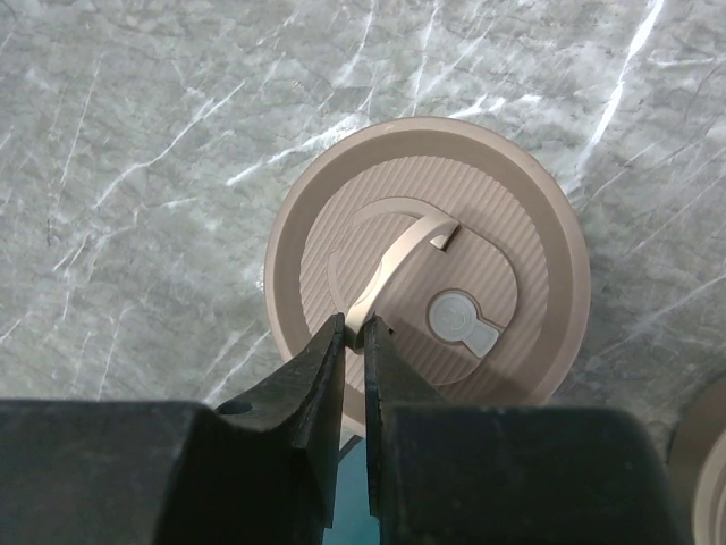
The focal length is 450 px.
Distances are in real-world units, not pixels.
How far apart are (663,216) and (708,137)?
1.38 inches

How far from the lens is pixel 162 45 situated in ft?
0.870

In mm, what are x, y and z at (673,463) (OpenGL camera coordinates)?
(121, -78, -177)

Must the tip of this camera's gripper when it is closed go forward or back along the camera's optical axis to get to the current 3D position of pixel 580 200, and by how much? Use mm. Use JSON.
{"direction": "forward", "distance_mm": 47}

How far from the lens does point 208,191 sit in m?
0.258

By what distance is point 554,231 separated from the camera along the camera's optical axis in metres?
0.140

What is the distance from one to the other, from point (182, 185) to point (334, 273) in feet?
0.484

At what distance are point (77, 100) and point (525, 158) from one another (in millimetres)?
293

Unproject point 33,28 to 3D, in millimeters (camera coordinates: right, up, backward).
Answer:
(-228, 163, -298)

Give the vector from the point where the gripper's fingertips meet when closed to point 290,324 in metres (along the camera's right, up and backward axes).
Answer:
(-0.026, -0.002, -0.021)

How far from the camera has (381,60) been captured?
22.3cm

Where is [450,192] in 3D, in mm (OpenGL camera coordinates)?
(27, 26, -151)

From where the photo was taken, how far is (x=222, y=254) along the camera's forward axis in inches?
10.10

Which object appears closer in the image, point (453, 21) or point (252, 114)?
point (453, 21)

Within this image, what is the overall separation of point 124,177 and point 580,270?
267 millimetres

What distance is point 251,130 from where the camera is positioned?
24.8 centimetres

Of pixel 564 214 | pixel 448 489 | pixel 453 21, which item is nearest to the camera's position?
pixel 448 489

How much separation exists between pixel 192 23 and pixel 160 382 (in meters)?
0.216

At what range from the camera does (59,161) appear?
11.62 inches

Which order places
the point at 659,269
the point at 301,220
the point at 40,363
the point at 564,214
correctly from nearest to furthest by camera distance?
the point at 564,214 < the point at 301,220 < the point at 659,269 < the point at 40,363

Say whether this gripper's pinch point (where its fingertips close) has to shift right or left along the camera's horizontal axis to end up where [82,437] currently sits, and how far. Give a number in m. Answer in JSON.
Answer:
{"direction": "left", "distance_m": 0.016}

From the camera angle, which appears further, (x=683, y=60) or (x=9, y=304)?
(x=9, y=304)

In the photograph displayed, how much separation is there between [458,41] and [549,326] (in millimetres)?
144

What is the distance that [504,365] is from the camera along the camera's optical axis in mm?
151

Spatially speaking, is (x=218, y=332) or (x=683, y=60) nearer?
(x=683, y=60)

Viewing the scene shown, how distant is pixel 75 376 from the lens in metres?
0.297

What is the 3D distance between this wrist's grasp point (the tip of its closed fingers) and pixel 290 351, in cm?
3.4
